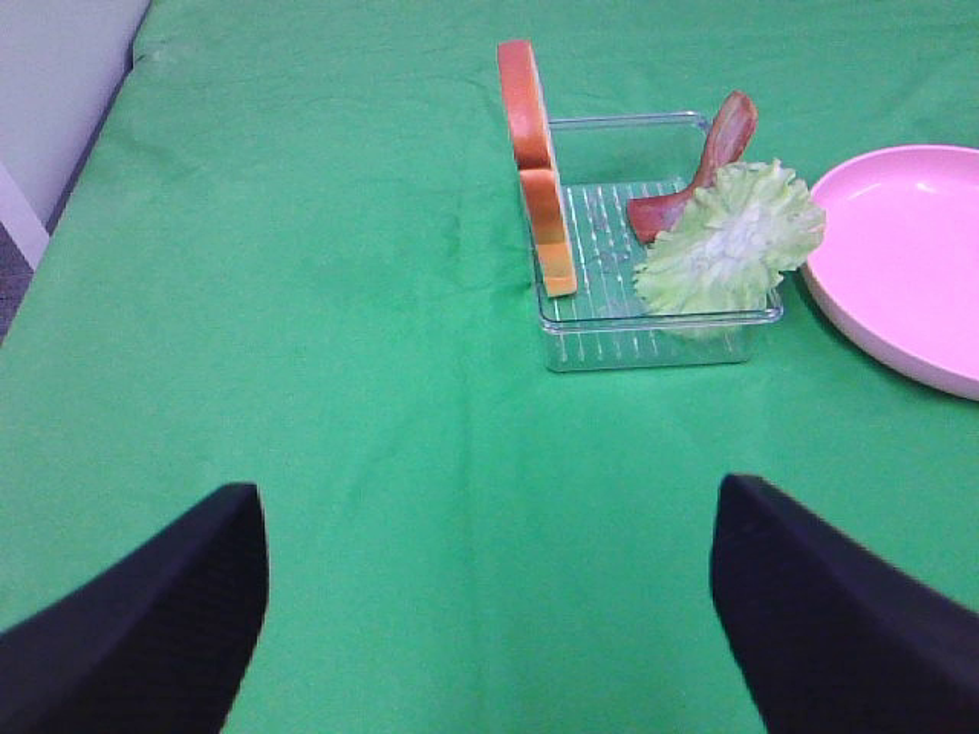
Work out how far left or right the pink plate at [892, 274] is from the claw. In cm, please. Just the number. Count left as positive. -26.2
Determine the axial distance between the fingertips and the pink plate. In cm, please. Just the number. 35.8
